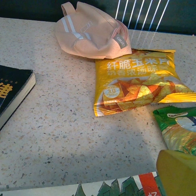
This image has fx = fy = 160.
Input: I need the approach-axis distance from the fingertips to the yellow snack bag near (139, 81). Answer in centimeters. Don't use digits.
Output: Thirteen centimetres.
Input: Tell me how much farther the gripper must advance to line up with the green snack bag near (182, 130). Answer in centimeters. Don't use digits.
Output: Seven centimetres.
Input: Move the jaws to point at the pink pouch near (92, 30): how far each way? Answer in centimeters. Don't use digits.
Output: Three centimetres right / six centimetres up.
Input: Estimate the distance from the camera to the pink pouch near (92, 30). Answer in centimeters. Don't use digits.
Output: Twenty-nine centimetres.
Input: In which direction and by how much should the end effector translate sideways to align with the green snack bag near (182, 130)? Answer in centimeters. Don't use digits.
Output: Twelve centimetres right.
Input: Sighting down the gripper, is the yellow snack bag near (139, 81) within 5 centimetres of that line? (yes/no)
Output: No.
